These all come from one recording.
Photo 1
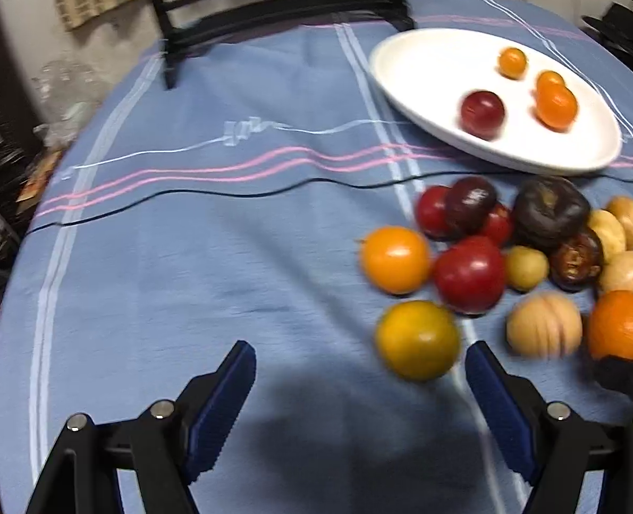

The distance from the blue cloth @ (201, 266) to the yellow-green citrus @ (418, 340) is 141 millimetres.
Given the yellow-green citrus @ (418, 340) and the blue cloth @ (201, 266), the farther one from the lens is the blue cloth.
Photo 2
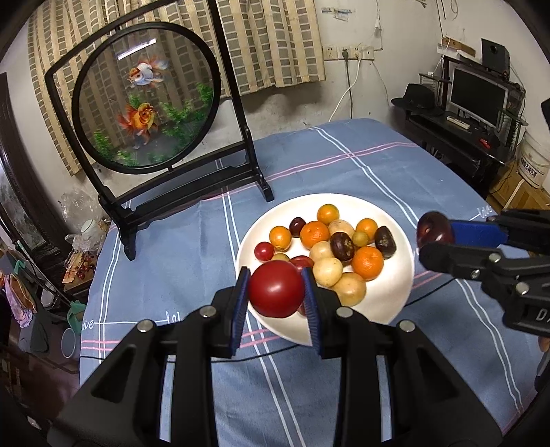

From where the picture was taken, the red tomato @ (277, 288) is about 100 millimetres away.
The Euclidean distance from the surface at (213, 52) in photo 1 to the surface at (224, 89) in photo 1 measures 148 millimetres.
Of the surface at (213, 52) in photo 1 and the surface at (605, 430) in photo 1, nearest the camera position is the surface at (605, 430) in photo 1.
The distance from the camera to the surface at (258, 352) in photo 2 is 229 millimetres.
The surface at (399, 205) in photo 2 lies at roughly 342 millimetres from the camera.
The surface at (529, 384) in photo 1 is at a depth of 75 millimetres.
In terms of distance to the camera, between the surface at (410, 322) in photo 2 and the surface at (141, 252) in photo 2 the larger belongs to the surface at (141, 252) in photo 2.
